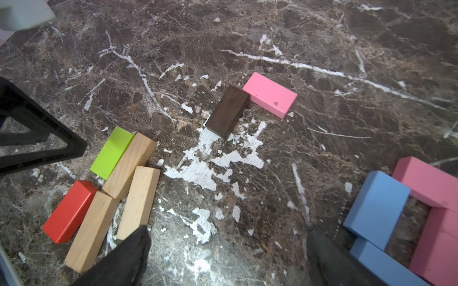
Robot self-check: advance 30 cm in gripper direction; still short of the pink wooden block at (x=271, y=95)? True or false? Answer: false
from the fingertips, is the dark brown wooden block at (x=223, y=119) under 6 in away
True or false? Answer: true
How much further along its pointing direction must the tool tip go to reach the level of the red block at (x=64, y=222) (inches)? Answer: 2.5 in
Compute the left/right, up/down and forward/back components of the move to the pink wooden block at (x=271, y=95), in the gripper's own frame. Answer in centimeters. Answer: right: 5.1 cm, up: 4.9 cm and forward: 13.4 cm
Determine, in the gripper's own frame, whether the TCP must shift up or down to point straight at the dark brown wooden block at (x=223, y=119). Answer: up
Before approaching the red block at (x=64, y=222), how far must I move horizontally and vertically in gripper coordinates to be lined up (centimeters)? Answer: left: 19.0 cm and down: 7.1 cm
